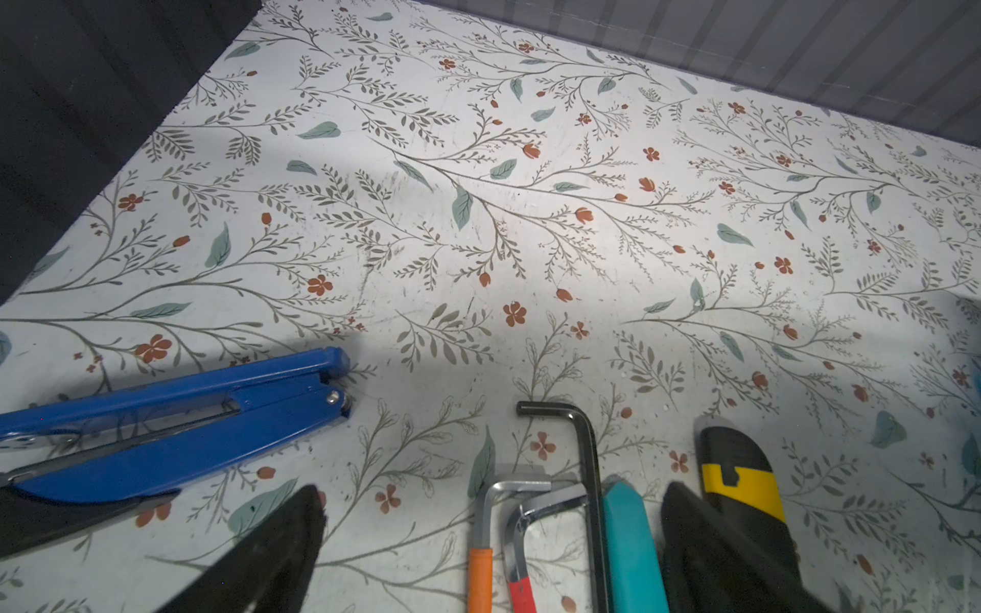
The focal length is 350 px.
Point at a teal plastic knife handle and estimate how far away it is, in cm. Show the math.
Pixel: (638, 586)
Endpoints: (607, 550), (654, 546)
Size in pixels = √((654 - 607)² + (550 - 546)²) = 47 px
True size ≈ 2.4 cm
Depth = focal length · true size / size in pixels = 350 · 2.4 / 47 = 17.9 cm
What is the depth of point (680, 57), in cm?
42.7
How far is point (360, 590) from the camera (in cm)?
16.1
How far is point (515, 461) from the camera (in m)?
0.20
